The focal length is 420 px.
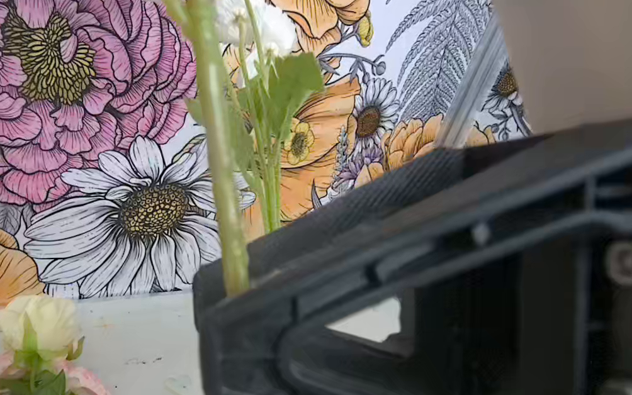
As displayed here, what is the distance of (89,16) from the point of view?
18.16 inches

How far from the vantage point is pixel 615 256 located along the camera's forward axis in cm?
7.8

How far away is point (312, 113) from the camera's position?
703mm

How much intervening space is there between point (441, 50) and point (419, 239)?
2.649 ft

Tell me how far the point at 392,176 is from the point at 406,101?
73.8 cm

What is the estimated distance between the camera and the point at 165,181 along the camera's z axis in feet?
1.945

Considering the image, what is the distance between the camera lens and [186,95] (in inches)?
22.17

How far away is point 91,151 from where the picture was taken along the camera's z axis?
0.513 m

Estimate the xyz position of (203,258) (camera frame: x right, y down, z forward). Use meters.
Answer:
(-0.194, 0.095, 0.687)

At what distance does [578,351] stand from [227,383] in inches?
2.44

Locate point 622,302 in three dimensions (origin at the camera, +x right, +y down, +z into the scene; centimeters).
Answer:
(5.1, 1.7, 8.0)

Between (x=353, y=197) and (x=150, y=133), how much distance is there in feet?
1.668

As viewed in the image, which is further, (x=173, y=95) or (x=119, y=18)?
(x=173, y=95)

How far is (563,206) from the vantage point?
0.253 feet

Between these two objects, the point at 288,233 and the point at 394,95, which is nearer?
the point at 288,233

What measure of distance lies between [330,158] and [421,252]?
69.3cm

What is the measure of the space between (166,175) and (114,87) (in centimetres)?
13.3

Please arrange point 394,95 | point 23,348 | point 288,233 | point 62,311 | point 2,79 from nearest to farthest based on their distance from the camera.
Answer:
point 288,233 < point 23,348 < point 62,311 < point 2,79 < point 394,95

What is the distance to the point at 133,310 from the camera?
0.579 m

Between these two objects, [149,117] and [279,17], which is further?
[149,117]

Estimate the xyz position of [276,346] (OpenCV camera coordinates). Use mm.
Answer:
(-8, 25, 74)

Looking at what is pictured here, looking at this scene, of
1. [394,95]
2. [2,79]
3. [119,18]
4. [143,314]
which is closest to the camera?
[2,79]

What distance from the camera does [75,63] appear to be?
0.467 meters
